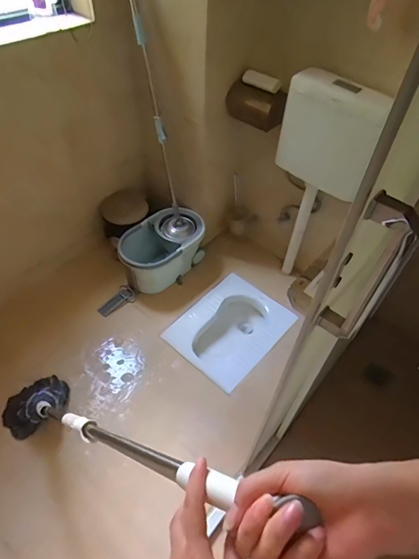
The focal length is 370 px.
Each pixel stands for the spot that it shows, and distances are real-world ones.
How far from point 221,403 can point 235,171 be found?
100.0 centimetres

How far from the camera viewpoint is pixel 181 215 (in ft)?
5.82

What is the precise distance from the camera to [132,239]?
5.554ft

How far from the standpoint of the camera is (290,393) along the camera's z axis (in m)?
1.27

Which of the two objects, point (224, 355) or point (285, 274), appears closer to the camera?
point (224, 355)

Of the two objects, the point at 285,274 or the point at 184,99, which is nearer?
the point at 184,99

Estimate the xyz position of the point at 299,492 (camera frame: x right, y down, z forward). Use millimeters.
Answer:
(66, 154, 271)

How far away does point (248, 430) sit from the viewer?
1.45 meters

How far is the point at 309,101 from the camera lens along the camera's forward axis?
123.7 cm

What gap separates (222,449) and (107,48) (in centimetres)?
158.1

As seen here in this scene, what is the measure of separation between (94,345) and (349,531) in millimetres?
1483

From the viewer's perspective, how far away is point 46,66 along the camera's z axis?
1.39m

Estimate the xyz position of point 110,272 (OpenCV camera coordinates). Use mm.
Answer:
(-500, -33, 1888)

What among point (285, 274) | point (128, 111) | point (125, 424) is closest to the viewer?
point (125, 424)

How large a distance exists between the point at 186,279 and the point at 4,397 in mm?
901

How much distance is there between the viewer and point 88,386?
1456 millimetres

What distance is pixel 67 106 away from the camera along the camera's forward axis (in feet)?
4.99

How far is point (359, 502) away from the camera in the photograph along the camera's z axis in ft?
0.86

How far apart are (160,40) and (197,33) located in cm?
18.8

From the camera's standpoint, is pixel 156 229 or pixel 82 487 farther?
pixel 156 229

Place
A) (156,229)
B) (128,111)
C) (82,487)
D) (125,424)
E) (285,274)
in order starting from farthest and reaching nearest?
(285,274) > (156,229) > (128,111) > (125,424) > (82,487)

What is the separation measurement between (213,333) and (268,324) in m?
0.26

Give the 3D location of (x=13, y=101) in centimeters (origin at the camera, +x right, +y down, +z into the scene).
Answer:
(-75.6, -68.4, 143.4)
